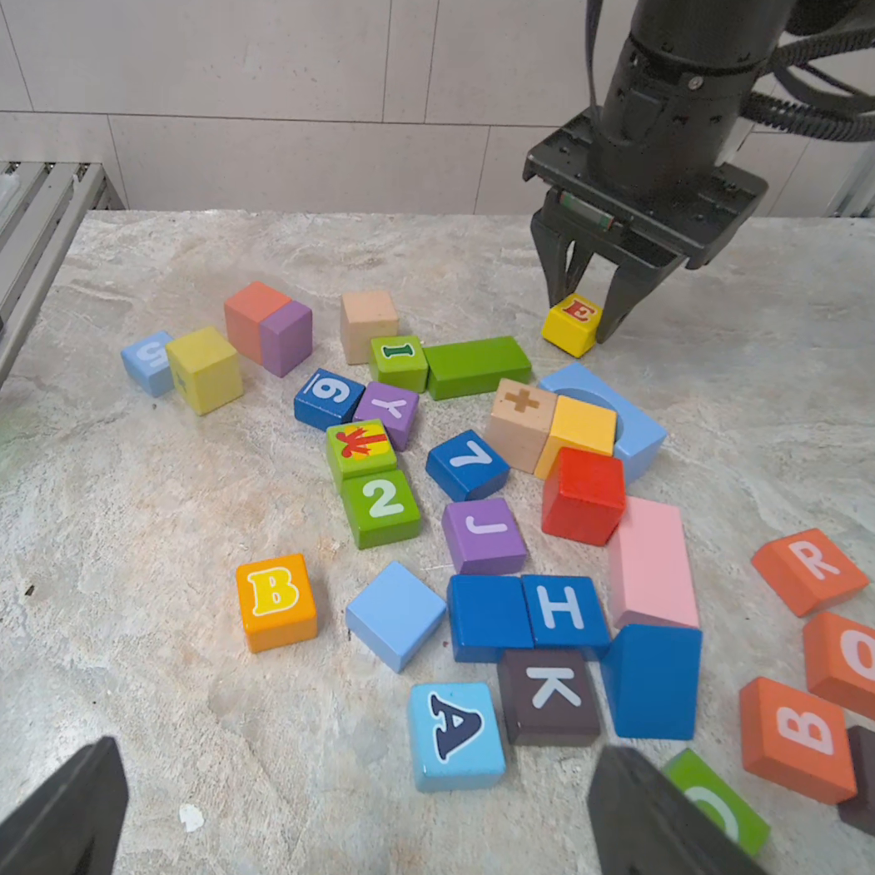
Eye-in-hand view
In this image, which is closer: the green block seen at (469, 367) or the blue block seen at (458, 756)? blue block
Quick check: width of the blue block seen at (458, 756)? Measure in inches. 1.2
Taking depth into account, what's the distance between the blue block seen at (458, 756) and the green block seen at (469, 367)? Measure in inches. 8.0
